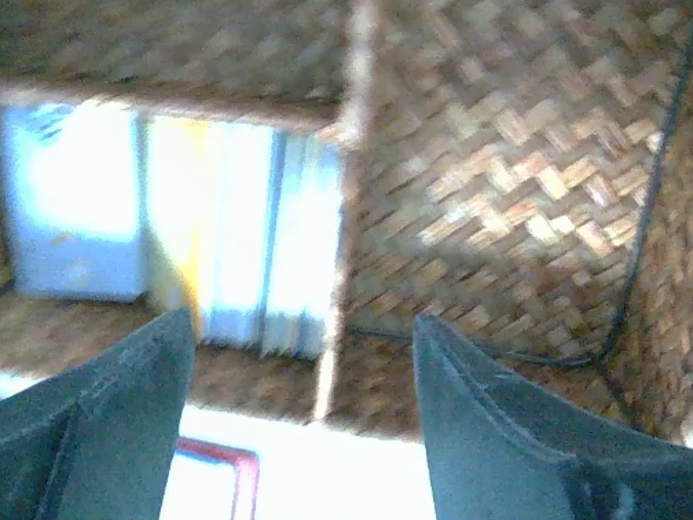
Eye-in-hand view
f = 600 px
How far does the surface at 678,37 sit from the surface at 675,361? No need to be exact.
11cm or so.

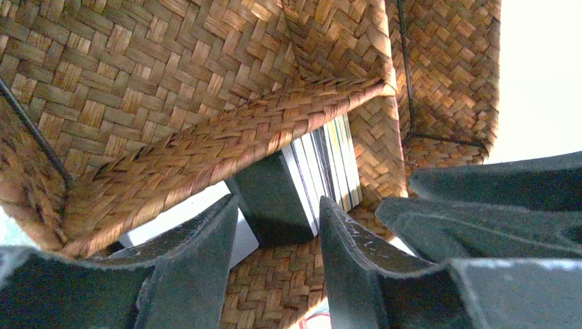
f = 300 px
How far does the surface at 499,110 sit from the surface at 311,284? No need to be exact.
18cm or so.

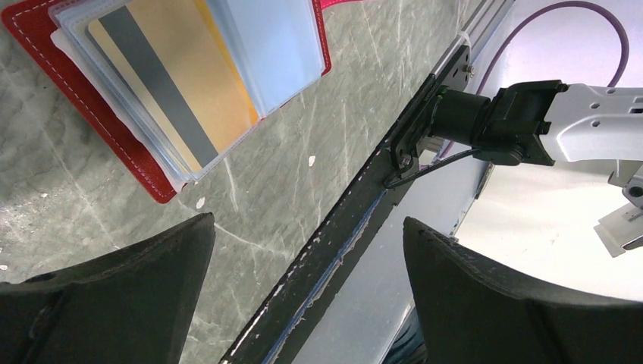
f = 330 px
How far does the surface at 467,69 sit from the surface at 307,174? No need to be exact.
32cm or so.

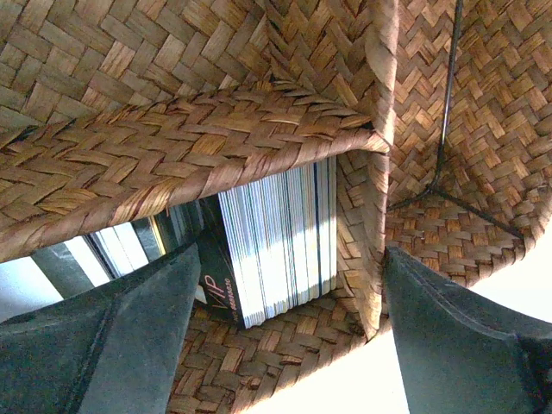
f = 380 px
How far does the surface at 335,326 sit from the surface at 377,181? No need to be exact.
8cm or so.

